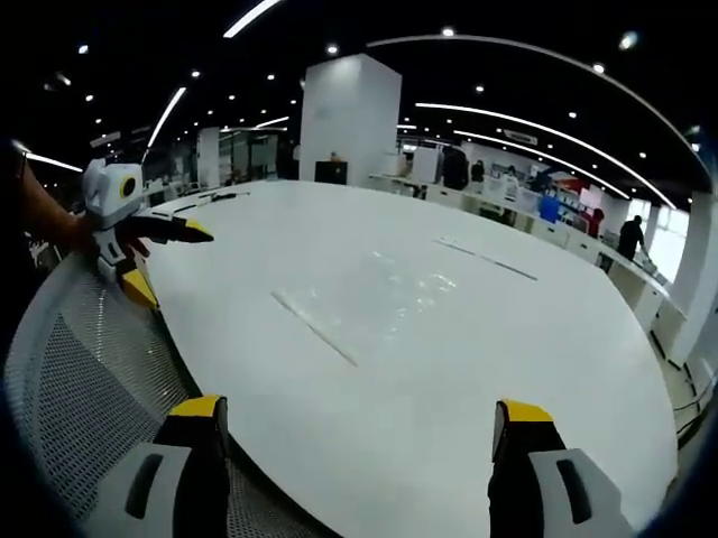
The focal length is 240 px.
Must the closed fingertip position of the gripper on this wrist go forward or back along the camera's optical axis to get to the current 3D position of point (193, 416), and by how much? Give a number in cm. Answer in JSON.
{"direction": "back", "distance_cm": 6.0}

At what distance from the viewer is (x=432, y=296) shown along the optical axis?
347 mm

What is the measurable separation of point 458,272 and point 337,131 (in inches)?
106.85

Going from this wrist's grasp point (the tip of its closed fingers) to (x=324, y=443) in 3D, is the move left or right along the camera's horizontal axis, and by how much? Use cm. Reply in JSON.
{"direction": "left", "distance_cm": 3.7}

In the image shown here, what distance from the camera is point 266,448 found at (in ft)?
0.453

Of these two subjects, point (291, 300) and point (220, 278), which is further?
point (220, 278)

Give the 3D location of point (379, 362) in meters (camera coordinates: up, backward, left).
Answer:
(-0.076, -0.230, -0.021)

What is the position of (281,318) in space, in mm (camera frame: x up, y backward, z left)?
(-39, -273, 94)

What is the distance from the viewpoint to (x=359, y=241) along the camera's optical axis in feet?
1.713

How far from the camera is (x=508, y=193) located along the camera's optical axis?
1938 millimetres

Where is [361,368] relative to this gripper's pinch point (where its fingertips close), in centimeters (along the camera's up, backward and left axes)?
(-2.4, -9.4, 0.9)

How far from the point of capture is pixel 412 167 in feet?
8.059

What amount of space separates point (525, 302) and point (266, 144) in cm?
603.2

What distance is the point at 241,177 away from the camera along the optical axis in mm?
4707

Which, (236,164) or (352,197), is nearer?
(352,197)

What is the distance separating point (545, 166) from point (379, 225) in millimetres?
6021

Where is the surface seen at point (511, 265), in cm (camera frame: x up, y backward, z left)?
(5.5, -50.5, -38.0)

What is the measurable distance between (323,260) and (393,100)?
3.232 meters

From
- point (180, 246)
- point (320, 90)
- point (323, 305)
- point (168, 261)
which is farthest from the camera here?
point (320, 90)

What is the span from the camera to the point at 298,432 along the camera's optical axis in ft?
0.513

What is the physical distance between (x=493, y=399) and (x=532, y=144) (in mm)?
6226

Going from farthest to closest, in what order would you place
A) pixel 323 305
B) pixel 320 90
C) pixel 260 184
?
pixel 320 90 → pixel 260 184 → pixel 323 305

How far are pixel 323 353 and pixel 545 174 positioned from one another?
6055mm

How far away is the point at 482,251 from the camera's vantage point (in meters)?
0.563

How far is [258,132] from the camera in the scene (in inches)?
173.94

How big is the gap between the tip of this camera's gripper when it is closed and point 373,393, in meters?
0.079

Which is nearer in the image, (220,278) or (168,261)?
(220,278)
